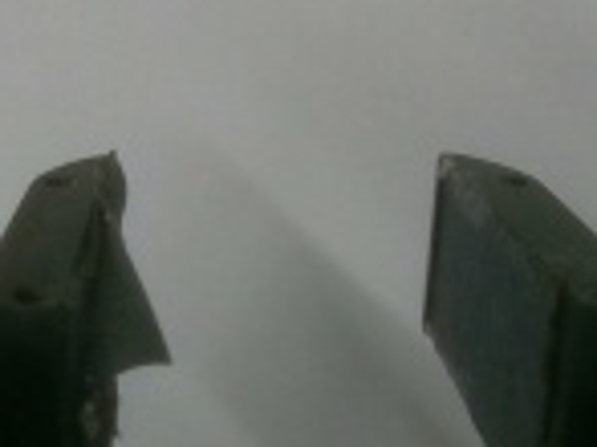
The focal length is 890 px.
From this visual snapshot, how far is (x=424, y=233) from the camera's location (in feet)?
0.453

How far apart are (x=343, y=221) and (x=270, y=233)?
11mm

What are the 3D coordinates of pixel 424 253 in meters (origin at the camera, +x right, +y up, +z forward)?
(0.019, -0.004, 0.137)

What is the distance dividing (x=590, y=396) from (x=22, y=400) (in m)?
0.045

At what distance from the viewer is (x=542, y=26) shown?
15.1cm

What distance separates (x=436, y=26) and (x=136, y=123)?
0.053 meters

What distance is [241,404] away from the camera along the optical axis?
12.7 centimetres

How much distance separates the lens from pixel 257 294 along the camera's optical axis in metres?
0.133

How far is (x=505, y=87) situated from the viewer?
5.77 inches

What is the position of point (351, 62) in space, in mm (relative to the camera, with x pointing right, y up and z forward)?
(8, 27, 147)

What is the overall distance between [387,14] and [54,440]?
10.2cm

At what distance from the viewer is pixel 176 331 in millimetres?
130

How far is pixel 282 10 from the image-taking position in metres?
0.150

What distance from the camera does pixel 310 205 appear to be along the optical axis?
0.138 meters

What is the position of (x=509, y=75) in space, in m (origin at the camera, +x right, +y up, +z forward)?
(0.034, 0.024, 0.147)

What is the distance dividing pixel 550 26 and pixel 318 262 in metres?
0.057

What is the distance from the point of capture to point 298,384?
0.422 feet

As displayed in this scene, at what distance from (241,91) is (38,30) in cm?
3.7
